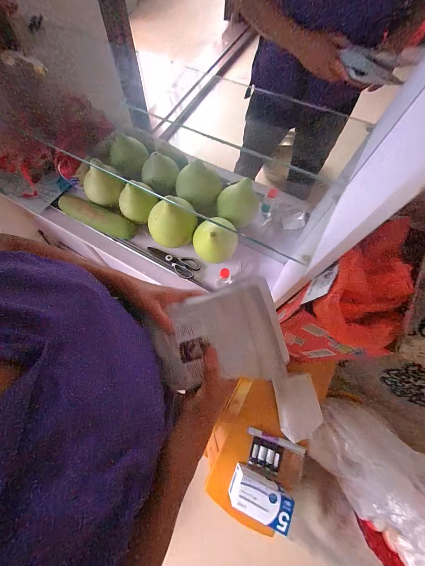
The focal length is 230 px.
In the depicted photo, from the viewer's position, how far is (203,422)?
342 millimetres

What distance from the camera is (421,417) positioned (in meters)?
0.85

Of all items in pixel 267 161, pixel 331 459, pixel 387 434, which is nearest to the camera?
pixel 387 434

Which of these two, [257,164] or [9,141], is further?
[257,164]

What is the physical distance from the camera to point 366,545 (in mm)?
731

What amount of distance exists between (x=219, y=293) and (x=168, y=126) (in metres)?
2.25

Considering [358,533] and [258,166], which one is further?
[258,166]

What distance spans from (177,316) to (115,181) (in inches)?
29.59

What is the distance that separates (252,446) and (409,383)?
50.3cm

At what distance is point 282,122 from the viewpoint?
100.2 cm

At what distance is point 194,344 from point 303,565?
1355mm

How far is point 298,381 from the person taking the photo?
0.69 meters

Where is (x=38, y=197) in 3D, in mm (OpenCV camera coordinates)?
(-719, -350, 887)

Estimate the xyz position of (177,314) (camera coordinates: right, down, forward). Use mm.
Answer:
(-58, 49, 357)

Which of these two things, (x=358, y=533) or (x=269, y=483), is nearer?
(x=269, y=483)

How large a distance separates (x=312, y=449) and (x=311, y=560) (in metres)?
0.73

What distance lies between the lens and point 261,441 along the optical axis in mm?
668

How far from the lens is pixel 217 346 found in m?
0.35

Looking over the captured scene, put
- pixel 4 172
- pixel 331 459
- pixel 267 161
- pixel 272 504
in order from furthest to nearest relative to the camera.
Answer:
pixel 267 161 > pixel 4 172 > pixel 331 459 > pixel 272 504

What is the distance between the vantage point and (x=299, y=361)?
71.8 centimetres

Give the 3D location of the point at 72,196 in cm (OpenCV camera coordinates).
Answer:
(-56.6, -34.9, 88.2)

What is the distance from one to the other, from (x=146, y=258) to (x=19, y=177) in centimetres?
61.2

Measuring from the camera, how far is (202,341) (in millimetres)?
352
